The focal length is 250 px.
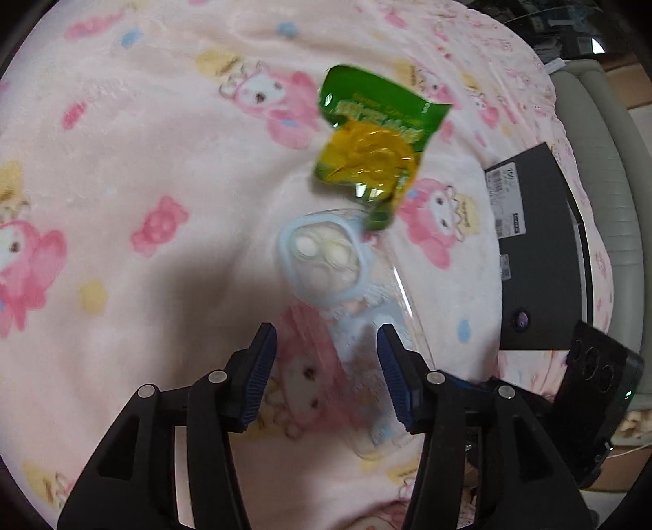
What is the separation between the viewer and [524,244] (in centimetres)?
21.0

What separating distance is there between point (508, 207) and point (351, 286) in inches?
9.31

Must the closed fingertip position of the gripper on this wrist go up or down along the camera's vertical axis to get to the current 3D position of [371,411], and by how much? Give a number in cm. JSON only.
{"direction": "down", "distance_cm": 5.4}

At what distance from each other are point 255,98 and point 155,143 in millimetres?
68

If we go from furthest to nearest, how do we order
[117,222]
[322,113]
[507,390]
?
[322,113], [117,222], [507,390]

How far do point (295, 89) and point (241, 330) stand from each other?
6.16 inches

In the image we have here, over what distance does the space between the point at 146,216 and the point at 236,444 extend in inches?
4.76

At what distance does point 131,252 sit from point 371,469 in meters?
0.189

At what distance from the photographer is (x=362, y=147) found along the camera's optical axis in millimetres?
143

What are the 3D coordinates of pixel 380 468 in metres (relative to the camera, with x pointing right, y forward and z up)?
(0.039, 0.126, -0.138)

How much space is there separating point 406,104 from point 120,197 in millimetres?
201

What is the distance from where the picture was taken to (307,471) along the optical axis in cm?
11.2

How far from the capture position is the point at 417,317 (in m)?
0.159

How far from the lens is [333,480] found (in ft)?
0.378

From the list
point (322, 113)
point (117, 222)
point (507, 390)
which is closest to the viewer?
point (507, 390)

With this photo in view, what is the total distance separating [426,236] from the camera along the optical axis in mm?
179

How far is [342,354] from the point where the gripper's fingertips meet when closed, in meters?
0.018

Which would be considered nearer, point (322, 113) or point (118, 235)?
point (118, 235)

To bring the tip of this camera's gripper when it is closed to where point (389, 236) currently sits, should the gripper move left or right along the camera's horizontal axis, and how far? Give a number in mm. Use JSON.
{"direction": "right", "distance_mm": 43}

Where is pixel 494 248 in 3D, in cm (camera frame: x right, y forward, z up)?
(18.4, 22.4, 1.9)

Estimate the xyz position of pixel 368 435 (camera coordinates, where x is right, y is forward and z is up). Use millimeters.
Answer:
(28, 130, -106)

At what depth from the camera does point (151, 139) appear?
0.301 ft

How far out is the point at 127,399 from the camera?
0.078m

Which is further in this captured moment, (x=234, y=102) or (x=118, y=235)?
(x=234, y=102)

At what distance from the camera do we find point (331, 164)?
140mm

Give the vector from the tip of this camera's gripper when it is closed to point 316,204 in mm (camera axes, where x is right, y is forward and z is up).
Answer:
(-4, 7, 69)

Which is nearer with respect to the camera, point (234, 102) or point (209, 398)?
point (209, 398)
